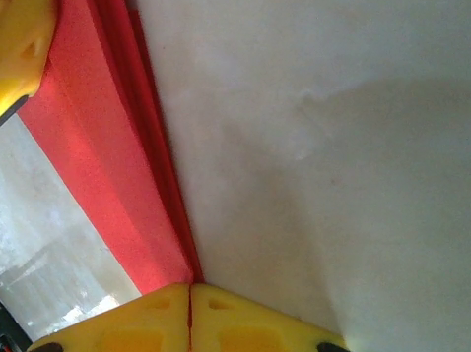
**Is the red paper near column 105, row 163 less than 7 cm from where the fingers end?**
Yes

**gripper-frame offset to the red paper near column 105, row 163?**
2.1 cm left, 2.9 cm up, 1.6 cm forward

